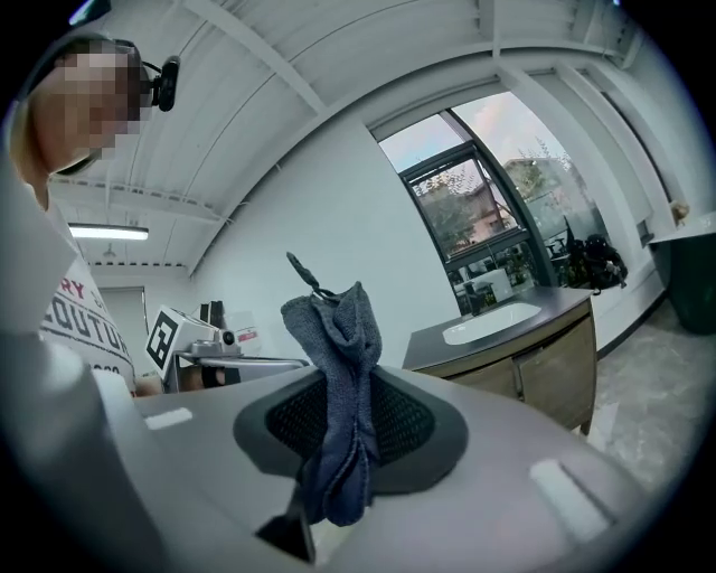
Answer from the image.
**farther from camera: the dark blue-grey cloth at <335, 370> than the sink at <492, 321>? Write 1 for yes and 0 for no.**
0

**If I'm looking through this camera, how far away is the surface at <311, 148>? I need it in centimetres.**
About 143.4 cm from the camera.

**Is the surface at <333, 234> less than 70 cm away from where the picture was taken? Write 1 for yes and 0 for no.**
0

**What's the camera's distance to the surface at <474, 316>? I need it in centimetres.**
It's roughly 83.4 cm from the lens.

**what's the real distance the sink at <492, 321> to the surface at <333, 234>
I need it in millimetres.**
I'd say 1203 mm.

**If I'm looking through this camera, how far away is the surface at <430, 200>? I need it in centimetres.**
133.0 cm.

